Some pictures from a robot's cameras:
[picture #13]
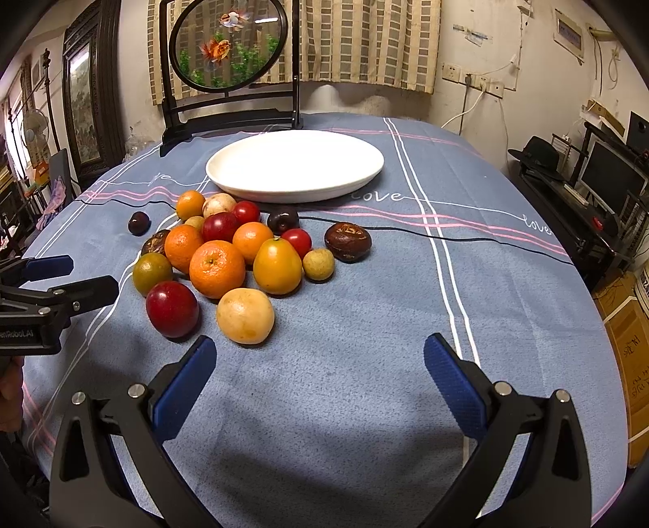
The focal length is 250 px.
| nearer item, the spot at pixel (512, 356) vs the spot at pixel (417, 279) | the spot at pixel (512, 356) |
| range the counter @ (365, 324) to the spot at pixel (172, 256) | 166 millimetres |
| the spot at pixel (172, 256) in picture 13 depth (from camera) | 186 millimetres |
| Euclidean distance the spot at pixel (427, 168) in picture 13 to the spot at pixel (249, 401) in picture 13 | 397 millimetres |
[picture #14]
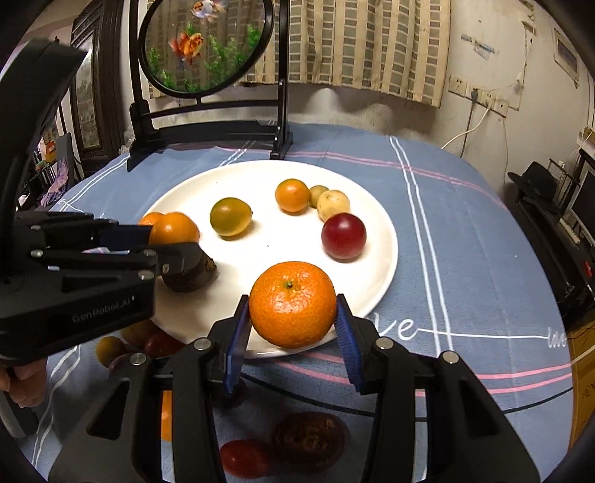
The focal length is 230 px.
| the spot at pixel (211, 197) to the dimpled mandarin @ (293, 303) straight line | 221 millimetres |
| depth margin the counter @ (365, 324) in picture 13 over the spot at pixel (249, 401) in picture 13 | 42 millimetres |
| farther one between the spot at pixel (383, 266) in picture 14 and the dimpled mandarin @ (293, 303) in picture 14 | the spot at pixel (383, 266) in picture 14 |
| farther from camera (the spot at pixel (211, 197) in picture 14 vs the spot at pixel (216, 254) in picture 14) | the spot at pixel (211, 197) in picture 14 |
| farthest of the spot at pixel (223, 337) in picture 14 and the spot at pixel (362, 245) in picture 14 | the spot at pixel (362, 245) in picture 14 |
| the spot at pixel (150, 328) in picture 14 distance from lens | 136 millimetres |
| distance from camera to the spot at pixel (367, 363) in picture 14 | 69 millimetres |
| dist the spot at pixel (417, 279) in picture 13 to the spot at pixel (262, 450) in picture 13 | 175 millimetres |
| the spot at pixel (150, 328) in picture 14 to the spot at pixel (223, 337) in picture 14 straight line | 100 millimetres |
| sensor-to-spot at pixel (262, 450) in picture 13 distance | 109 millimetres |
